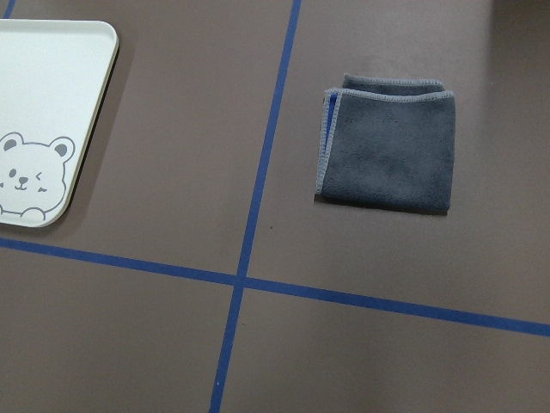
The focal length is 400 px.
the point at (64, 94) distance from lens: 483 mm
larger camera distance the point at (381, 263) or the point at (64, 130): The point at (64, 130)
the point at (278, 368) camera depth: 358 mm
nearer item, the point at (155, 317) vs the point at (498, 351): The point at (498, 351)
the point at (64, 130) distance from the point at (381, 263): 388 mm
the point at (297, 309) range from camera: 370 mm
